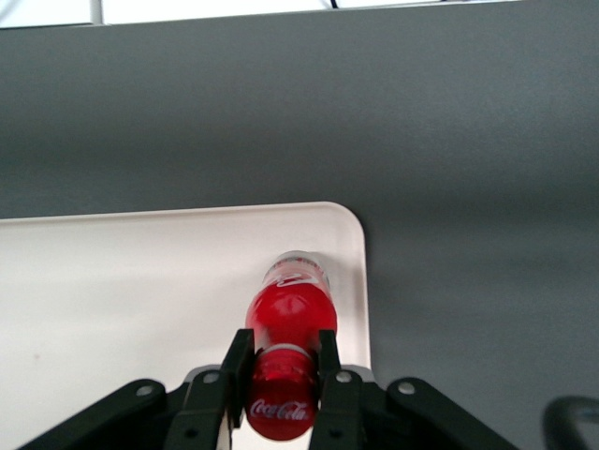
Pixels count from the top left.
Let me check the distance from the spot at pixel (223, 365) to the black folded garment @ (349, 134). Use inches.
I don't see a black folded garment.
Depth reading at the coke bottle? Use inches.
5.1 in
